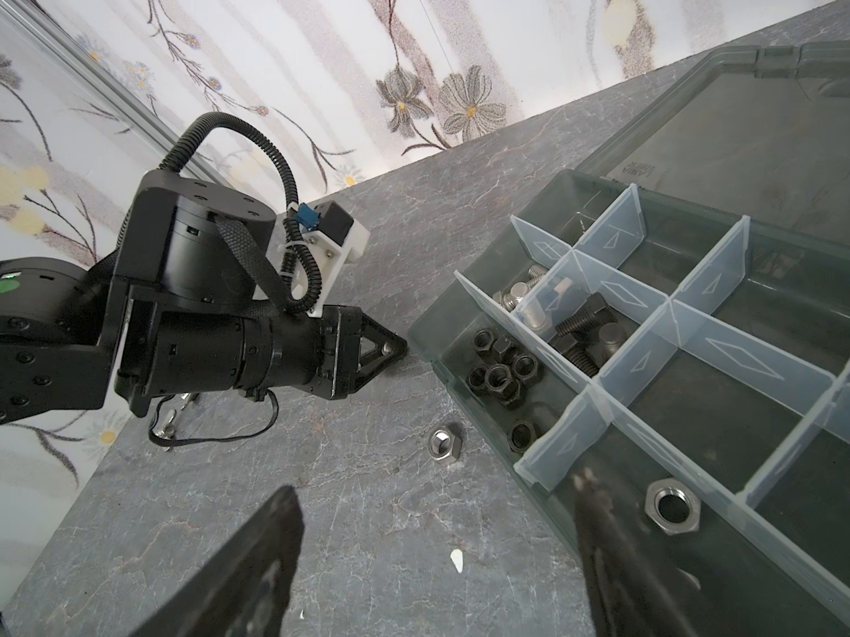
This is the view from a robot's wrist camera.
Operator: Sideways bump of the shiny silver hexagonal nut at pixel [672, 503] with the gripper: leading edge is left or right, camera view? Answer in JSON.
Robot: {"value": "right"}
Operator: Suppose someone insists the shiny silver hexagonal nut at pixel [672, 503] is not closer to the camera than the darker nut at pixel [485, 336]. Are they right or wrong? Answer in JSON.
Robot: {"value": "wrong"}
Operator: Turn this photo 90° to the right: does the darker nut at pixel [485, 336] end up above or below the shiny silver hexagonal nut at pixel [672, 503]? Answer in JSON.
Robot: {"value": "above"}
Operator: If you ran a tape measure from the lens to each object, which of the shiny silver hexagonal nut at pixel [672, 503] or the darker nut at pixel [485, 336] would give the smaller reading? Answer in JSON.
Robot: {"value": "the shiny silver hexagonal nut"}
